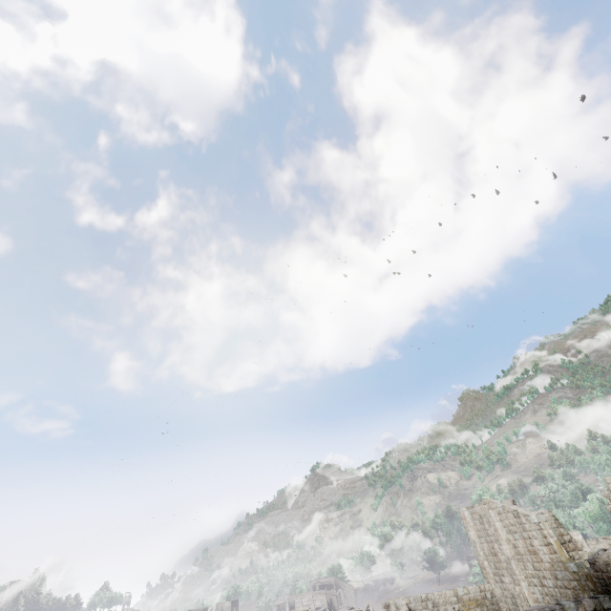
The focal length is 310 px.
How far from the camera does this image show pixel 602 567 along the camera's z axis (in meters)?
18.5

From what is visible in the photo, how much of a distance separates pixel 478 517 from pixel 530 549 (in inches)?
247

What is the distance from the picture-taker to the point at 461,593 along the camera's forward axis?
2800 centimetres

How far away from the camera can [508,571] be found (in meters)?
26.7

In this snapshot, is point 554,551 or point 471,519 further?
point 471,519

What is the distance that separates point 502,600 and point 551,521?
36.1 ft

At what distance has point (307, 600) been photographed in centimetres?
5741

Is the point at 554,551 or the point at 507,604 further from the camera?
the point at 507,604

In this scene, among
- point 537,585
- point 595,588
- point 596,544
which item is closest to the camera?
point 595,588

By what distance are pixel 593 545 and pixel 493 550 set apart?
11.9m

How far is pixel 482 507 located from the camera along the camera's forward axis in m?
29.6

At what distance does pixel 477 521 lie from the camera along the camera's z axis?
99.9 ft

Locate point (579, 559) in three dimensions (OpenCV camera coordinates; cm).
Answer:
(1985, 1847, 2217)

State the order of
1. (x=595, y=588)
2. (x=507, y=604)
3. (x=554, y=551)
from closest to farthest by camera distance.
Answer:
(x=595, y=588), (x=554, y=551), (x=507, y=604)

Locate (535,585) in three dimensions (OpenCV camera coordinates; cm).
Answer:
(1803, 2200, 2398)

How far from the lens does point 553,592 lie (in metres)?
22.4

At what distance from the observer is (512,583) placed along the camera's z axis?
26391 mm

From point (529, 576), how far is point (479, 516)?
5741 millimetres

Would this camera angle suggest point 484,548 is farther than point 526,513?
Yes

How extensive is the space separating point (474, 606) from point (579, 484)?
74704 mm

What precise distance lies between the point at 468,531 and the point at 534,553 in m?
8.62

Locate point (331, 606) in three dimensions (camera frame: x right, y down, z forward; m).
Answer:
(4.96, 56.94, 57.75)

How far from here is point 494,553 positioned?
28391 millimetres
